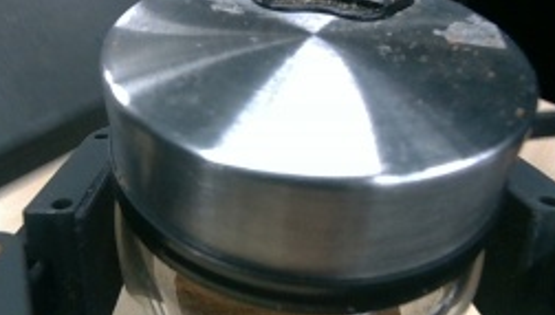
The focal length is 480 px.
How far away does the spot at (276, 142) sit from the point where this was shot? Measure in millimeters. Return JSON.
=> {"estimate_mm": 46}
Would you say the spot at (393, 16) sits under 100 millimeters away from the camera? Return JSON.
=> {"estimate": true}
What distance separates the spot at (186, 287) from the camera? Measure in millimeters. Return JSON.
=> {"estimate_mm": 57}
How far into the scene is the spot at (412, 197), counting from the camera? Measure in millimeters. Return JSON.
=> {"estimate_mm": 46}
